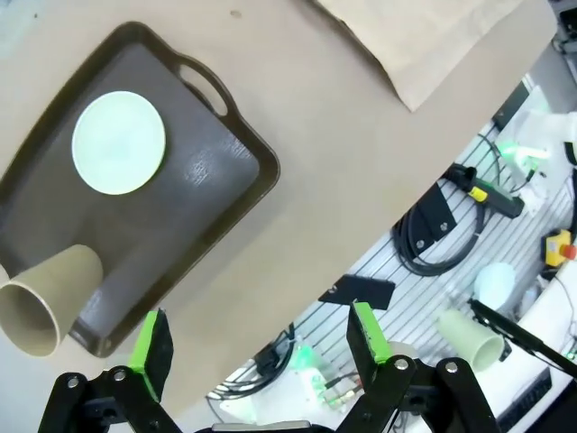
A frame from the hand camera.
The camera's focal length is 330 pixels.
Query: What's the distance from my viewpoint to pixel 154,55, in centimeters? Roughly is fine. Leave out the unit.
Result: 35
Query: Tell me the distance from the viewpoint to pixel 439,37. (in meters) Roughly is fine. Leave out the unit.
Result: 0.38
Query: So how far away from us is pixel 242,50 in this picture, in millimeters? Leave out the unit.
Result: 371
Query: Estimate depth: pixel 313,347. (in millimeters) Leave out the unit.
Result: 631
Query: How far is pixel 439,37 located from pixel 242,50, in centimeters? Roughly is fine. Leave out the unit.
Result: 28
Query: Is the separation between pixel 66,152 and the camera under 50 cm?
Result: yep
